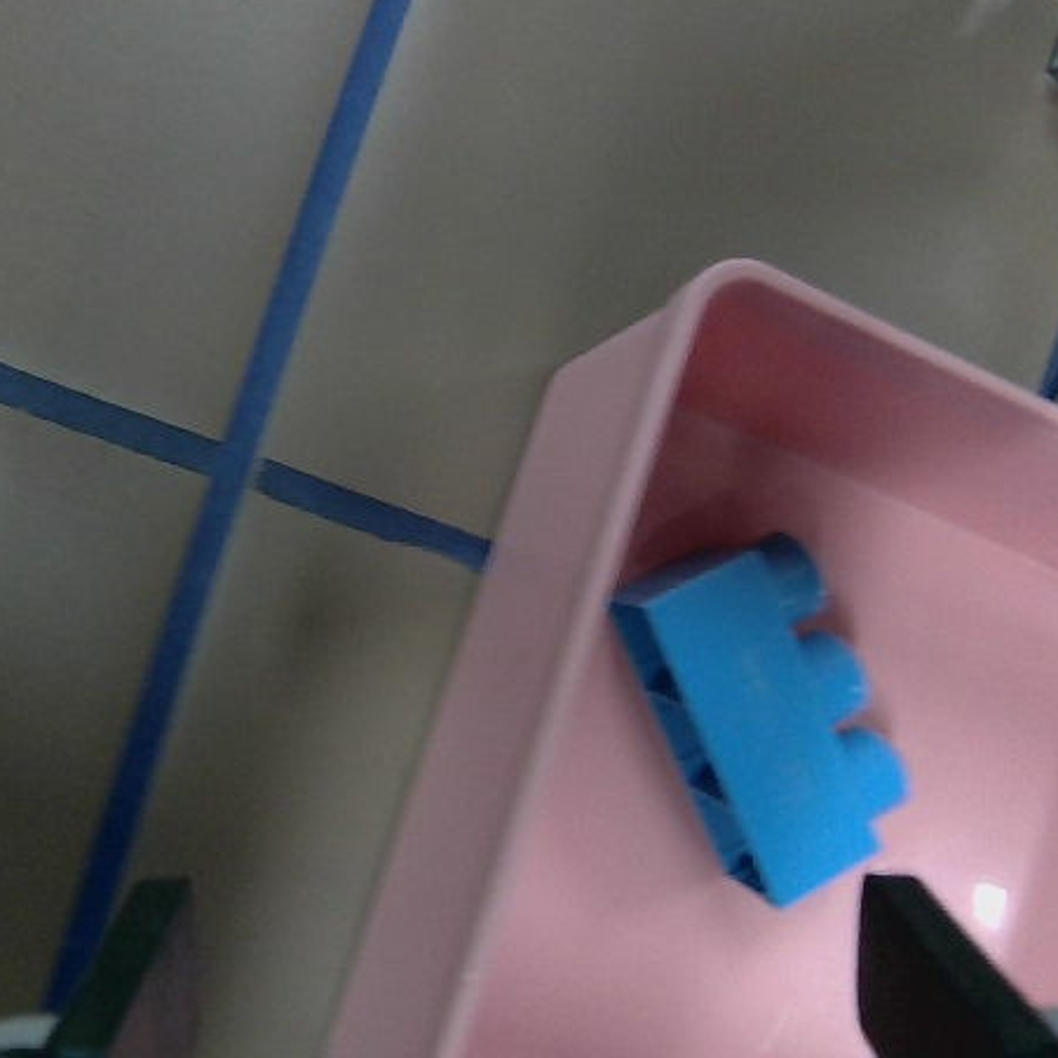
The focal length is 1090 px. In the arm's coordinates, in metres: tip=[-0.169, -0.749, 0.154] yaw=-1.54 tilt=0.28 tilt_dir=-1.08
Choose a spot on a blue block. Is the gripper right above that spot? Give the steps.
Blue block: pixel (751, 695)
Spot straight below the gripper: (359, 707)
Error right in the image: about 0.103 m
Error up in the image: about 0.004 m
Image right, in the arm's axes = (cos(yaw), sin(yaw)) = (cos(-1.54), sin(-1.54)) = (0.031, -1.000)
Image up, in the arm's axes = (-sin(yaw), cos(yaw)) = (1.000, 0.031)
Move = error right * image right + error up * image up = 0.103 * (0.031, -1.000) + 0.004 * (1.000, 0.031) = (0.007, -0.103) m
Goal = tip + move = (-0.169, -0.749) + (0.007, -0.103) = (-0.162, -0.852) m
Distance to move = sqrt(0.007^2 + (-0.103)^2) = 0.103 m
Lined up (within 0.02 m)? 0.103 >= 0.02, so no
